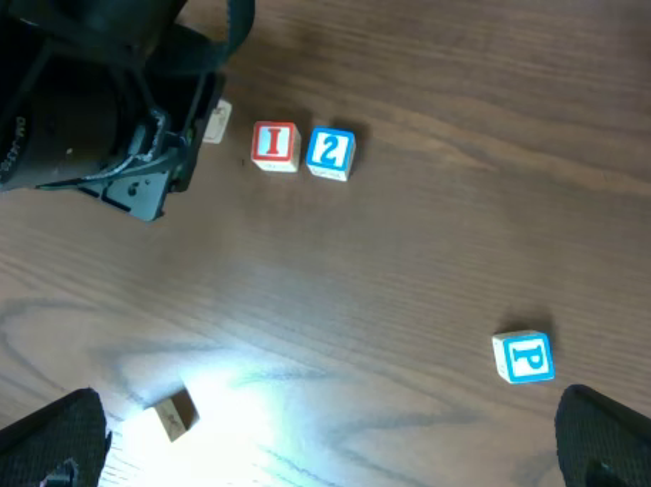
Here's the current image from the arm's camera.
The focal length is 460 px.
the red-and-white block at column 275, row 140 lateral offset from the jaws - left 4 centimeters
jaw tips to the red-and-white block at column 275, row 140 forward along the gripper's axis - 27 centimeters
